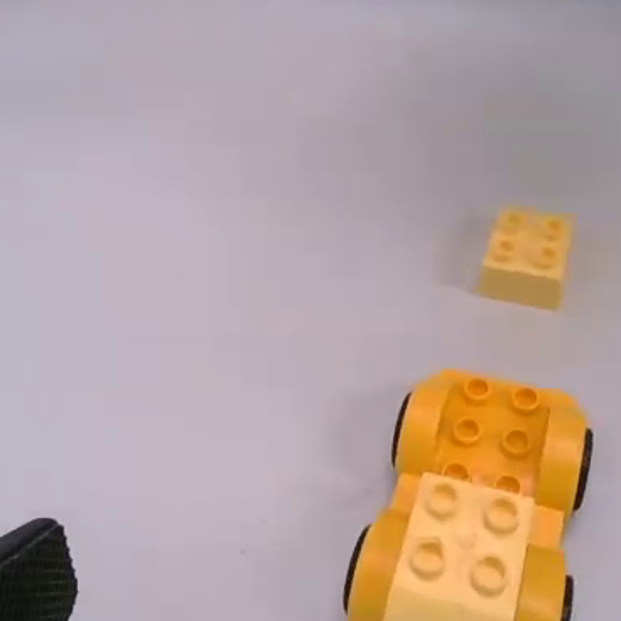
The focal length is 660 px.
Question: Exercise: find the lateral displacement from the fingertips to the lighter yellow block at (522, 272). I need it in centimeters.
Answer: right: 5.1

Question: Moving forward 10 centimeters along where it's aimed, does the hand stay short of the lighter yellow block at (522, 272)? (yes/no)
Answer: yes

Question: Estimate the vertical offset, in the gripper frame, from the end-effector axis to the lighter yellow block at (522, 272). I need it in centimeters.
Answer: down: 2.7

